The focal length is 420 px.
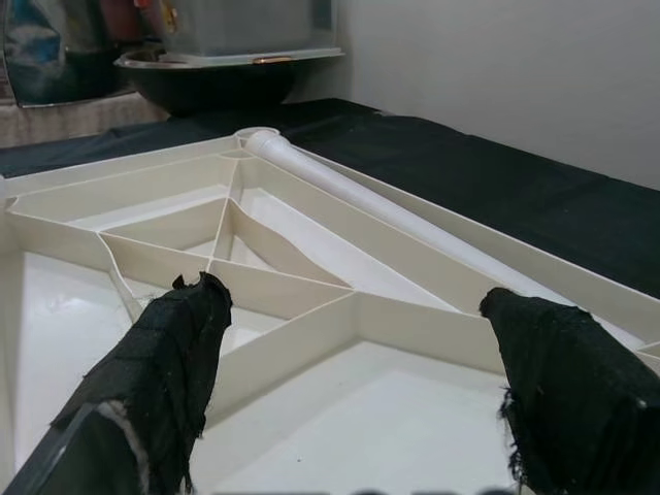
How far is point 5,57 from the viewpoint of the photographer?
2.792 feet

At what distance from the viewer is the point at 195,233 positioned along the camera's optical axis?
347 mm

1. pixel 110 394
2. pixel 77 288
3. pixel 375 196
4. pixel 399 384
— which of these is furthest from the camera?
pixel 375 196

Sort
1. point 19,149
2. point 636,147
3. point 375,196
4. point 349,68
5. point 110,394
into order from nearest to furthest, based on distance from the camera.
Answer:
point 110,394
point 375,196
point 636,147
point 19,149
point 349,68

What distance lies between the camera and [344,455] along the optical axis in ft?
0.638

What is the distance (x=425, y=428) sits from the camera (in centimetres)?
20.6

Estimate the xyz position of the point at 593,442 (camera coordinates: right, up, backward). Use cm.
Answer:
(4.1, -3.1, -6.6)

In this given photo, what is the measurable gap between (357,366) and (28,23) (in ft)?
3.385

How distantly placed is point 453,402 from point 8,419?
8.32 inches

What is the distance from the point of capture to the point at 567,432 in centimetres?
7.1

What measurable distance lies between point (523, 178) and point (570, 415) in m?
0.470

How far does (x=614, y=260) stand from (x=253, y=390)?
11.61 inches

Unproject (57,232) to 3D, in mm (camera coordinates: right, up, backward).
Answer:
(-217, 11, -326)

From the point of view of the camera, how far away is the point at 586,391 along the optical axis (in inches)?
2.68

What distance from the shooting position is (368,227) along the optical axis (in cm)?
34.4

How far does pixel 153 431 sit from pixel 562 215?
1.399 ft

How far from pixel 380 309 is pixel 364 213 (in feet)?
0.380

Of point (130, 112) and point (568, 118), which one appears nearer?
point (568, 118)

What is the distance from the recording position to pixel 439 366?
0.242m

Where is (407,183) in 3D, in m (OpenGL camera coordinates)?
(0.085, 0.072, -0.474)

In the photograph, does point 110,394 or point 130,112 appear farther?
point 130,112

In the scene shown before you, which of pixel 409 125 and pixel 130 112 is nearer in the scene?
pixel 409 125

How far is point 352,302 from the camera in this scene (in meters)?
0.254
